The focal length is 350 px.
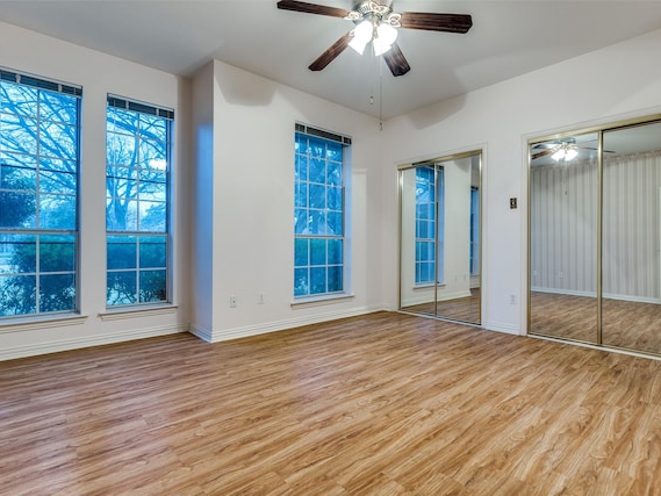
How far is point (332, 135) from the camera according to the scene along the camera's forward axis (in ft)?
16.7

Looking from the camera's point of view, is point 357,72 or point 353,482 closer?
point 353,482

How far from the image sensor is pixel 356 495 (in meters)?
1.52

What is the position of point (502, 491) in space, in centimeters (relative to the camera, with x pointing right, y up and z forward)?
(75, -107, 151)

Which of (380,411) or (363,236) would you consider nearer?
(380,411)

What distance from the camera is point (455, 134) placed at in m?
4.68

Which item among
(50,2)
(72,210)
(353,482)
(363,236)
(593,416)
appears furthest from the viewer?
(363,236)

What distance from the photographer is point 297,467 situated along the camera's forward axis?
172 centimetres

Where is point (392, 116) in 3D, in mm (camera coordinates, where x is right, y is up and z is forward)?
(978, 2069, 5523)

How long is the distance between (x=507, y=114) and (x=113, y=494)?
191 inches

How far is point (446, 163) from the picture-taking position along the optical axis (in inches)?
193

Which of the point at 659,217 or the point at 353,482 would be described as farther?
the point at 659,217

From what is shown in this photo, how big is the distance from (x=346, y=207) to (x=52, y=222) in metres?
3.45

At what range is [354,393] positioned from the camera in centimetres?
255

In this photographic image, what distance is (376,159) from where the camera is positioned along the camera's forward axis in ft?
18.4

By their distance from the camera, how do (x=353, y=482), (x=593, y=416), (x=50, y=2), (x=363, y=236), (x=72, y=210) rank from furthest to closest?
1. (x=363, y=236)
2. (x=72, y=210)
3. (x=50, y=2)
4. (x=593, y=416)
5. (x=353, y=482)

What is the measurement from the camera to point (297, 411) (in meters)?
2.28

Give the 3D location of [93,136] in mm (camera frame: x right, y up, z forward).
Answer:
(-2447, 1157, 3776)

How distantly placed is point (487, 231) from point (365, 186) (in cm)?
193

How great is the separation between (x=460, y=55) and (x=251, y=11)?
2.12 meters

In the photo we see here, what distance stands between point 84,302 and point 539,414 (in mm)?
4175

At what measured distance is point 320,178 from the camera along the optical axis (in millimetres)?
5062

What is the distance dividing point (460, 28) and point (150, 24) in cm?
275
